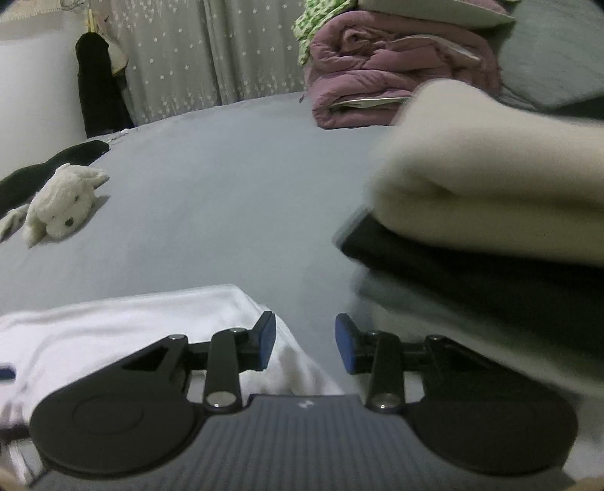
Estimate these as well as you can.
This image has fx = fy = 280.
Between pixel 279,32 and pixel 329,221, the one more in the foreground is pixel 329,221.
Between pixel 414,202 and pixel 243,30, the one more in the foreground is pixel 414,202.
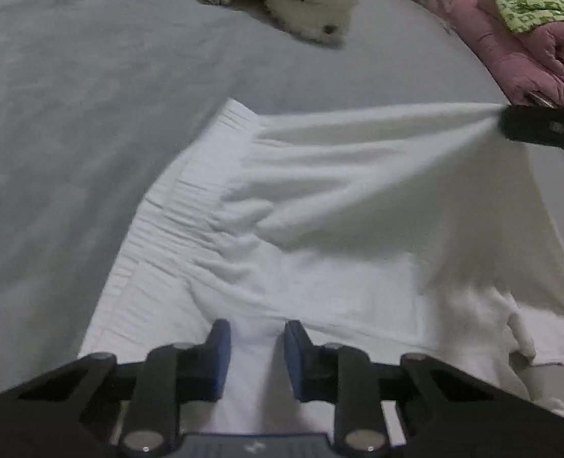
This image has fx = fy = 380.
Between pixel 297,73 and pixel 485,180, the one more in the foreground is pixel 485,180.
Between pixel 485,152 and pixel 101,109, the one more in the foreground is pixel 485,152.
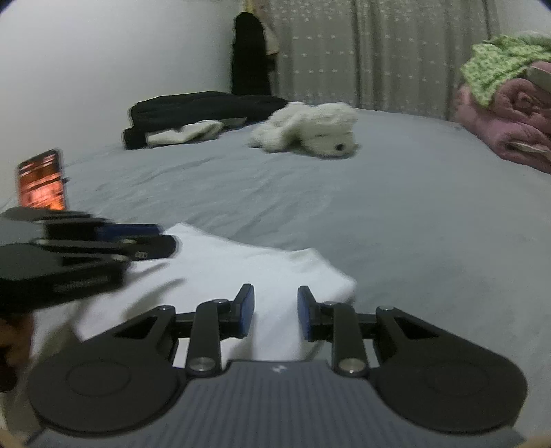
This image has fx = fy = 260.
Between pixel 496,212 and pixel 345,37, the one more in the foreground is pixel 496,212.
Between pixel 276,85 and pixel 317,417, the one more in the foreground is pixel 317,417.
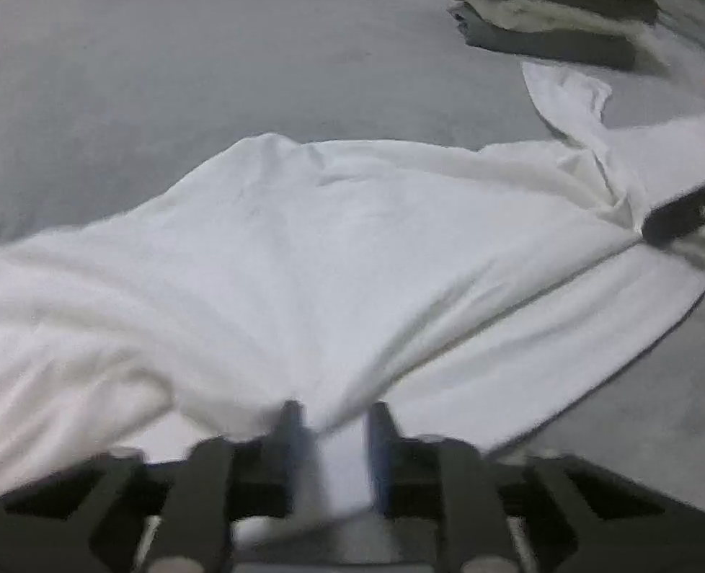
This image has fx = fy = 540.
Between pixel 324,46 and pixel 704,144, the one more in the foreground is pixel 704,144.
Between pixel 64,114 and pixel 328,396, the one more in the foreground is pixel 328,396.
